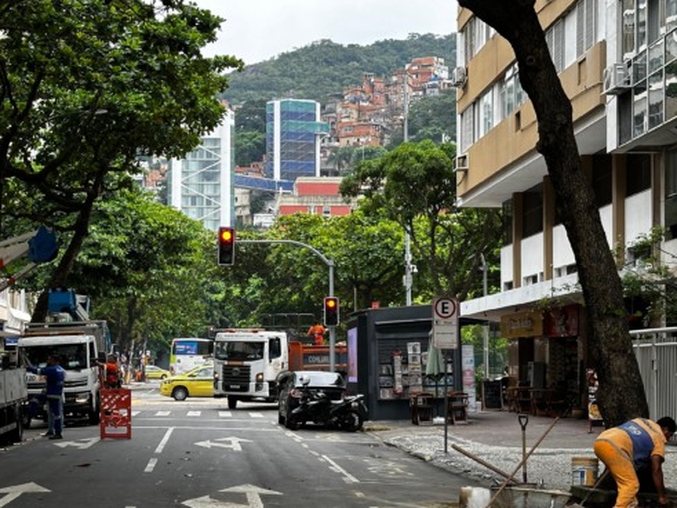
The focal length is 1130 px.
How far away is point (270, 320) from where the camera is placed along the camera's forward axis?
75.0 m

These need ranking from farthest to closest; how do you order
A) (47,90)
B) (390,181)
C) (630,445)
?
(390,181) > (47,90) > (630,445)

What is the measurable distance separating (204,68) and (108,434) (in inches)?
338

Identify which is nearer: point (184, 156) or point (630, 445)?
point (630, 445)

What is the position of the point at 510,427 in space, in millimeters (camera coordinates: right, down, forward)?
(4627, 4658, 30613)

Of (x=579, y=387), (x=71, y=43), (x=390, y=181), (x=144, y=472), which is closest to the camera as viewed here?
(x=144, y=472)

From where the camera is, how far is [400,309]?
3140 centimetres

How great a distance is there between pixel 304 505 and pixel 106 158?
63.0ft

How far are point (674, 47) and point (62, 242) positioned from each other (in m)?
25.8

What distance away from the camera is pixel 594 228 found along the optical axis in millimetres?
13465

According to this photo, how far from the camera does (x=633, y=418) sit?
12.8 metres

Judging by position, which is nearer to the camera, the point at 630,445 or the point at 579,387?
the point at 630,445

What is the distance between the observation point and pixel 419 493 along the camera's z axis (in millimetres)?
15554

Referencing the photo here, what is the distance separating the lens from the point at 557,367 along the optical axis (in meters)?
37.6

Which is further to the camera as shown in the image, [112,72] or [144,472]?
[112,72]

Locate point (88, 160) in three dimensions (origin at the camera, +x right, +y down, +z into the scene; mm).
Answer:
(-6916, -2586, 31165)

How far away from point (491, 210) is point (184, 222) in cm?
1489

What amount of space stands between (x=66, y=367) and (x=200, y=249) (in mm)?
34084

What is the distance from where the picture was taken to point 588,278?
1345 cm

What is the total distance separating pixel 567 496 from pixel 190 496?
511cm

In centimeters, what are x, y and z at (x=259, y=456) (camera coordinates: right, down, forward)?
(-147, 379, 2106)

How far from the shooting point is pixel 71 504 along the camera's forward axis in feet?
42.9

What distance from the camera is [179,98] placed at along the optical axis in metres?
26.6
